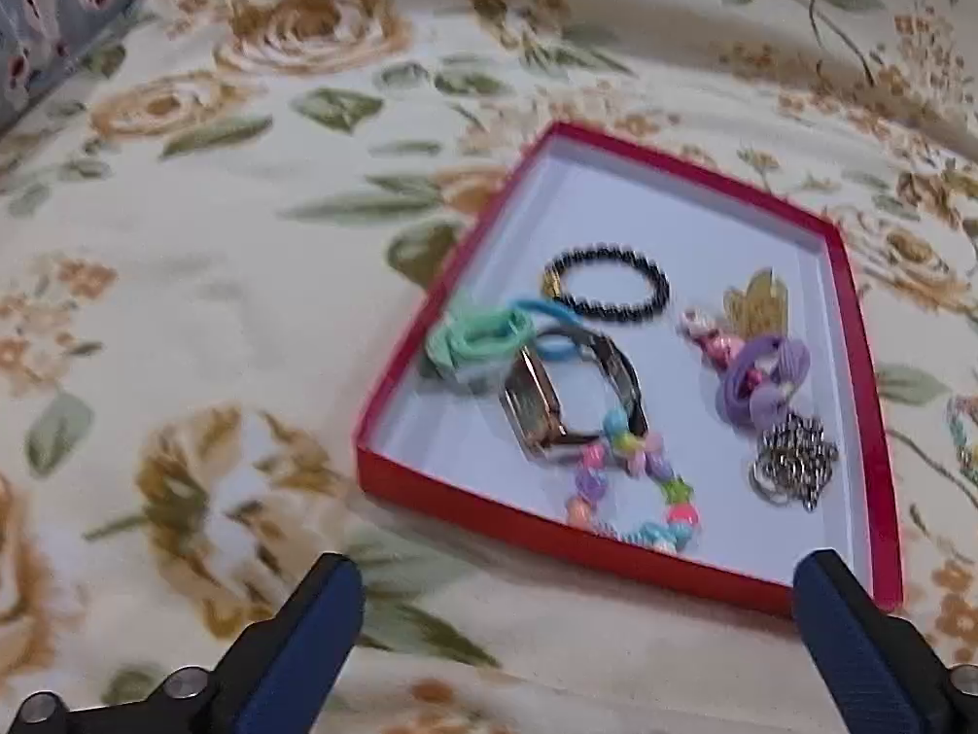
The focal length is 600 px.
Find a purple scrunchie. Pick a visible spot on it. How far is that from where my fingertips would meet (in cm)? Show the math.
Where the fingertips would meet: pixel (576, 551), depth: about 13.1 cm
Purple scrunchie: pixel (764, 402), depth: about 26.3 cm
Ahead = object depth - fingertip depth = 26.3 - 13.1 = 13.2 cm
Right of the fingertips: about 8.5 cm
Down from the fingertips: about -3.1 cm
Total distance = sqrt(ahead^2 + right^2 + down^2) = sqrt(13.2^2 + 8.5^2 + (-3.1)^2) = 16.0 cm
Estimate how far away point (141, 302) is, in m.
0.25
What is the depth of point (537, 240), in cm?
32.8
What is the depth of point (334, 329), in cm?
25.4
